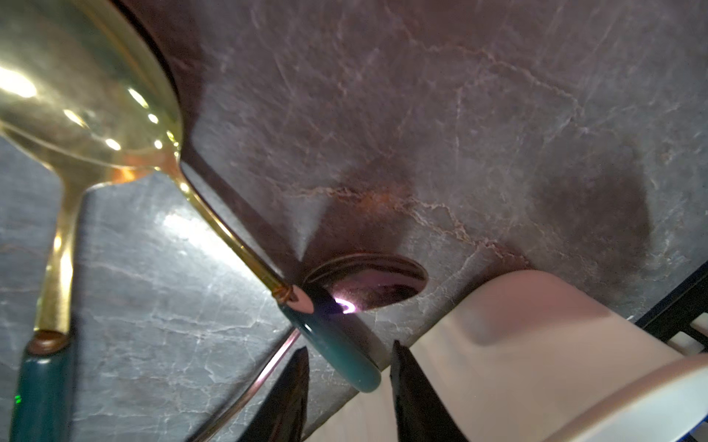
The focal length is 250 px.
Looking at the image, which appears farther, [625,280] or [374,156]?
[625,280]

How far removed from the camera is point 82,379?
0.099 metres

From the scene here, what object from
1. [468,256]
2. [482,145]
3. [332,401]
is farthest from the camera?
[332,401]

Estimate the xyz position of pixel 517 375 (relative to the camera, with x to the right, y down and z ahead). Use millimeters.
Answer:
(63, 56, 94)

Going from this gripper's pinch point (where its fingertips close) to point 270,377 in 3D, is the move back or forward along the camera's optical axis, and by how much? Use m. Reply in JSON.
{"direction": "forward", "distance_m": 0.034}

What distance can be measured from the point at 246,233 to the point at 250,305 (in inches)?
1.29

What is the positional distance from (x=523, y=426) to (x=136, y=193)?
14.3 cm

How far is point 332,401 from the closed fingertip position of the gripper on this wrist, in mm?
82

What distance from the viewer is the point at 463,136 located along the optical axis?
0.308 ft

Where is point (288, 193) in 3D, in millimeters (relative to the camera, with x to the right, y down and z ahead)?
(-22, -8, 86)

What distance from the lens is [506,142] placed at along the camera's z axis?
10.0 centimetres

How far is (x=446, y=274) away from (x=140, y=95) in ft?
0.434

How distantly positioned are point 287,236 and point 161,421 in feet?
0.382

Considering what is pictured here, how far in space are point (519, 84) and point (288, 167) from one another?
8.7 cm

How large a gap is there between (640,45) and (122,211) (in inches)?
7.55

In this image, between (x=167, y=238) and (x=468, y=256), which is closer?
(x=167, y=238)

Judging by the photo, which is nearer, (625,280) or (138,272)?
(138,272)

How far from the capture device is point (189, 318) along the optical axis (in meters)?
0.099

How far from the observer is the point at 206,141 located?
0.073 metres

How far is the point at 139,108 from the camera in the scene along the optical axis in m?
0.062

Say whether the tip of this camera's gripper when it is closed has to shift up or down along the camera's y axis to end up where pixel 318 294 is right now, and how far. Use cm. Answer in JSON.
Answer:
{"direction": "up", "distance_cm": 2.3}

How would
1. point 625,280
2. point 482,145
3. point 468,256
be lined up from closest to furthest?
1. point 482,145
2. point 468,256
3. point 625,280

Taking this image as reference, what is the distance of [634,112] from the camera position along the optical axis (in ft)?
0.359

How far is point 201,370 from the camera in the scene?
0.114 m

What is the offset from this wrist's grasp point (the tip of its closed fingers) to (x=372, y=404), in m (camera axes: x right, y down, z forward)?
(0.011, 0.044, 0.040)

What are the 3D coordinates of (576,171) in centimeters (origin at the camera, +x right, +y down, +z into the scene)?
(10.7, -2.1, 11.7)

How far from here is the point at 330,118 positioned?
0.079 meters
